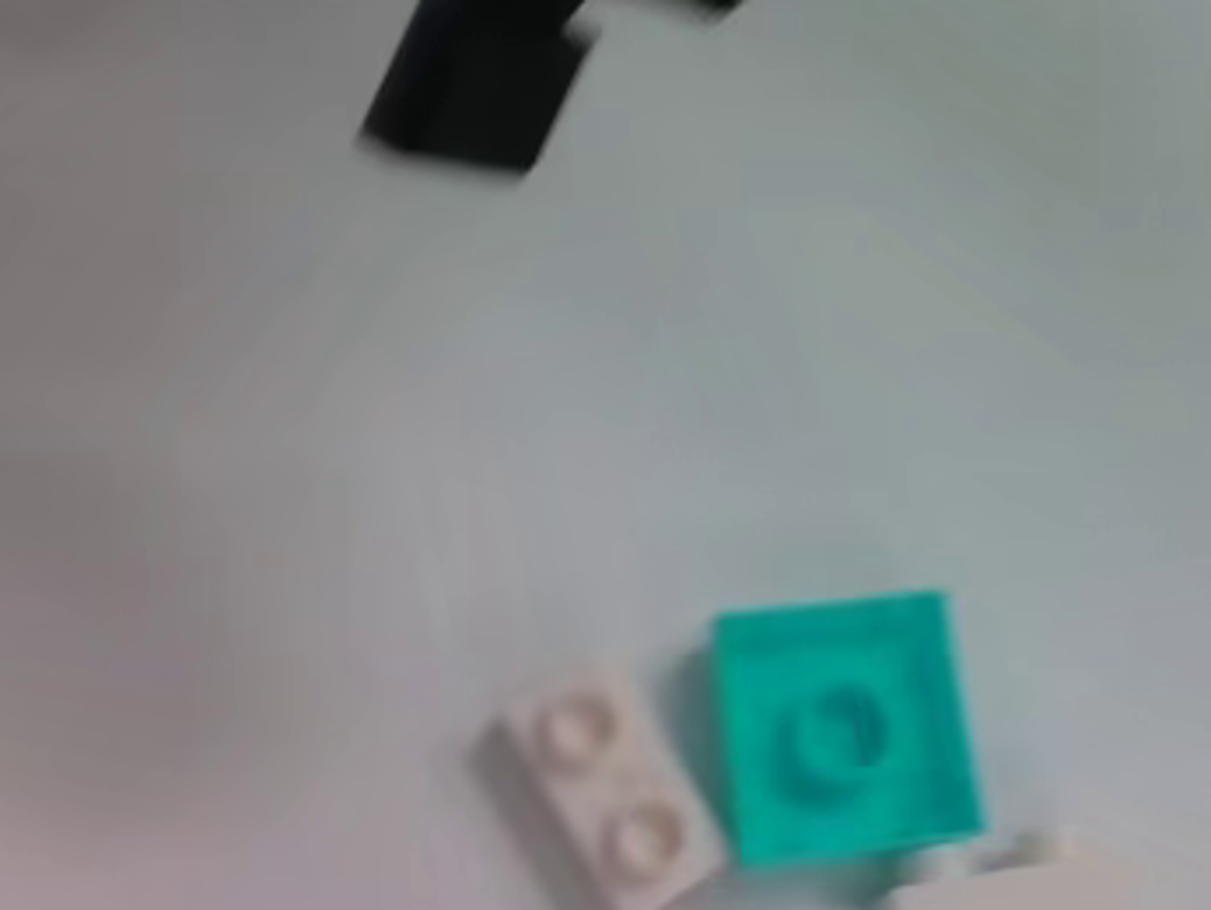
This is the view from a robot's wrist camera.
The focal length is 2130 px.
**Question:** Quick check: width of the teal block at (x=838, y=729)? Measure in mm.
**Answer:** about 34 mm

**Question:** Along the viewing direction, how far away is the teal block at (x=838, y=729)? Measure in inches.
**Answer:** about 10.9 in

